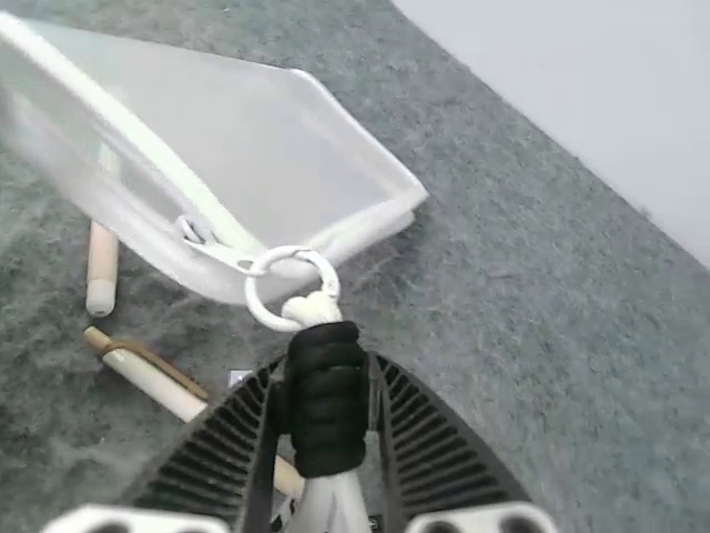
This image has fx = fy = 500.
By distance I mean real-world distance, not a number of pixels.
what is distance between pixel (679, 262) and pixel (220, 349)
Reply in plain English. -> The distance of pixel (679, 262) from pixel (220, 349) is about 0.387 meters.
In the actual world, pixel (153, 442) is how far from pixel (113, 393)? Reply in plain English. -> The direct distance between pixel (153, 442) and pixel (113, 393) works out to 0.030 meters.
Please tell me whether pixel (153, 442) or pixel (443, 309) is farther from the camera. Reply in plain English. -> Measured from the camera, the farther of pixel (153, 442) and pixel (443, 309) is pixel (443, 309).
Is pixel (41, 217) less than 0.1 meters from the camera? -> No
Is pixel (220, 349) more distant from the camera than 0.1 meters? -> Yes
